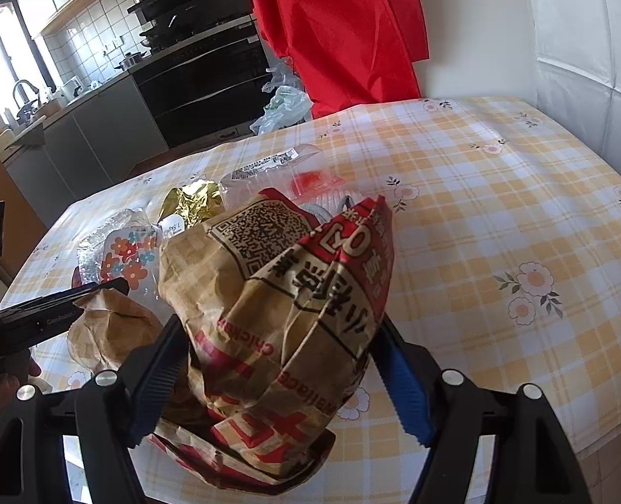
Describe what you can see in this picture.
A gripper holds a crumpled brown and red paper bag over a table with a checked floral tablecloth, with plastic packaging on the table and a kitchen counter in the background.

What's farther from the viewpoint: the point at column 526, row 332 or the crumpled brown paper bag @ column 279, row 310?
the point at column 526, row 332

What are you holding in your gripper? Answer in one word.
Bag

How far back from the lens is the point at column 51, row 114?
1.402 metres

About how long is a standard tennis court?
A standard tennis court is about 24 metres long.

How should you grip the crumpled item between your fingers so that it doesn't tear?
Gently, with light, even pressure.

